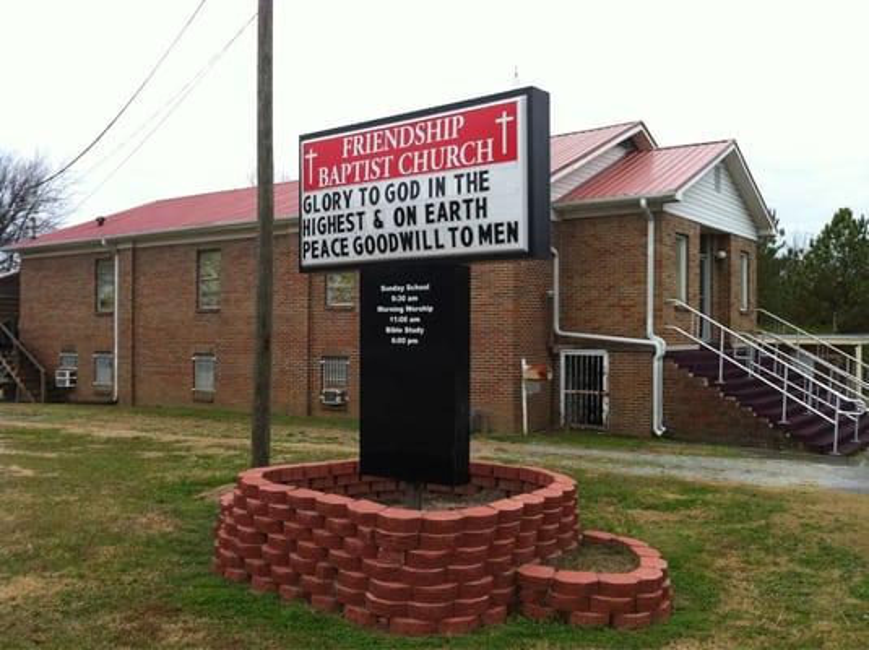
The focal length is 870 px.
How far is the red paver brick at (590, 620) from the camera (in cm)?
527.3
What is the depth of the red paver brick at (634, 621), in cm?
528.5
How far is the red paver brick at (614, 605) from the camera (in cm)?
529.3
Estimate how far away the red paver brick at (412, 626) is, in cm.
511.7
